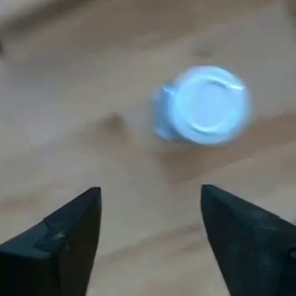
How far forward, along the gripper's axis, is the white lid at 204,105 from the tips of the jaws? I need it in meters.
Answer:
around 0.054 meters
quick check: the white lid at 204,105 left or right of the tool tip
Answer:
right
